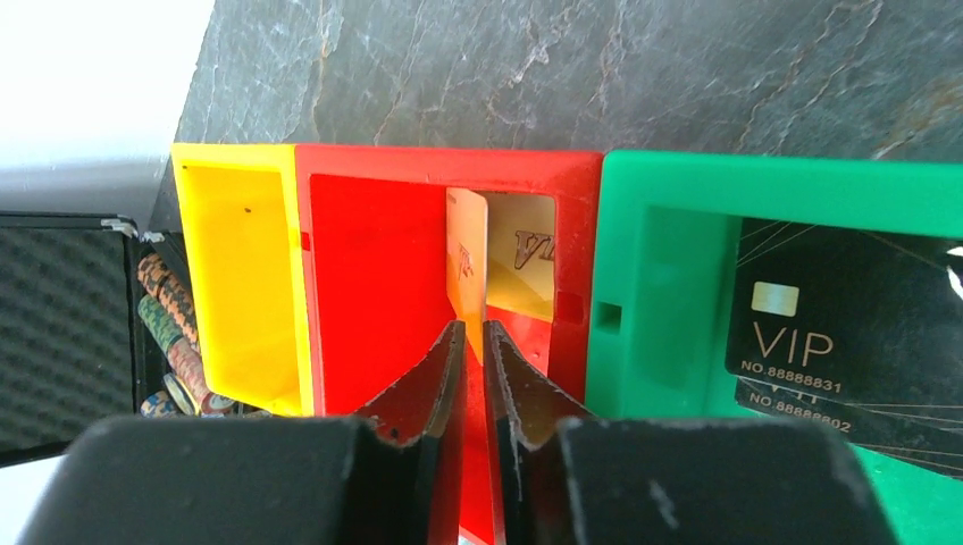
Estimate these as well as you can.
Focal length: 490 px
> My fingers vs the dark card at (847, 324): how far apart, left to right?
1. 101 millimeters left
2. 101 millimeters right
2
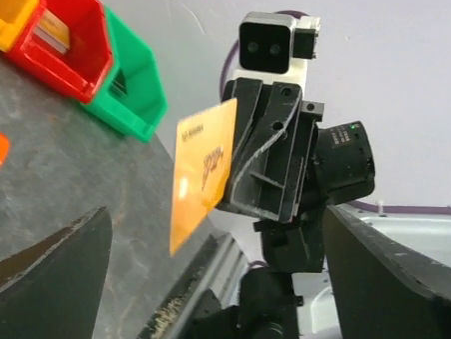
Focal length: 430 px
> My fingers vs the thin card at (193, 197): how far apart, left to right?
11 millimeters left.
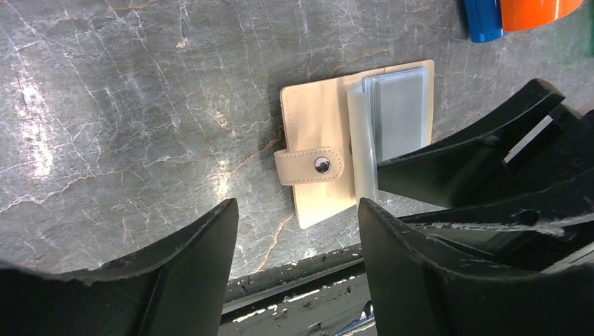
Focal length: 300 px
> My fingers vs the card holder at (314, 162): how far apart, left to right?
10 millimeters right.
